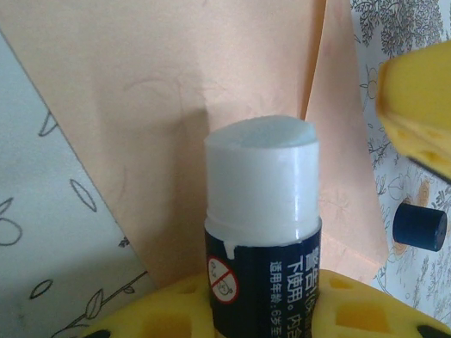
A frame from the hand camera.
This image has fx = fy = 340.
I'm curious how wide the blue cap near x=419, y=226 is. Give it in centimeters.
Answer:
3.0 cm
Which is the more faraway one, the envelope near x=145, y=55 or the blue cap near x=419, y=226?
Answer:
The blue cap
